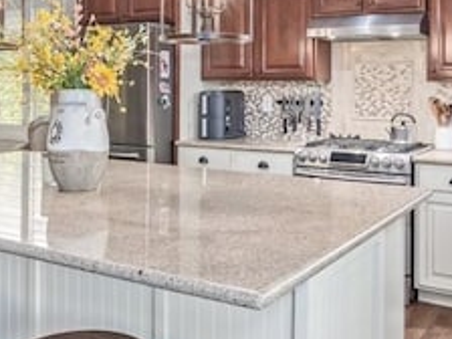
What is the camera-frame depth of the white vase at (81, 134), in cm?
231.4
